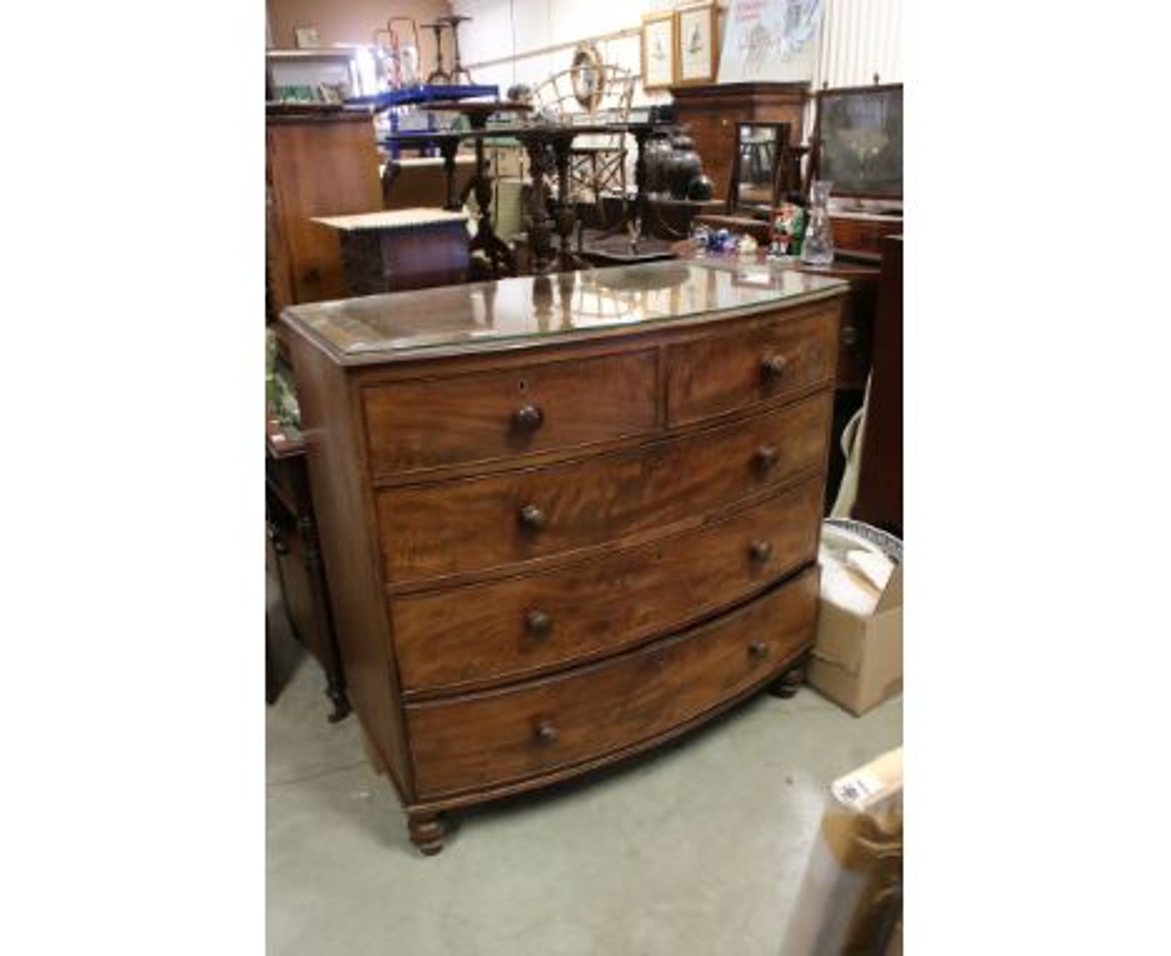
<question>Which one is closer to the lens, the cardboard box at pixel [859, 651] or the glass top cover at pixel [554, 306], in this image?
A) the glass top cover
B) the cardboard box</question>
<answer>A</answer>
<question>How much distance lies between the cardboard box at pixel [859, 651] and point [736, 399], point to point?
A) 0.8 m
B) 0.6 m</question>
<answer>A</answer>
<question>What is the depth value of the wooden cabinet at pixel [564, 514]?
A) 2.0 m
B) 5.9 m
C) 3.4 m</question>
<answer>A</answer>
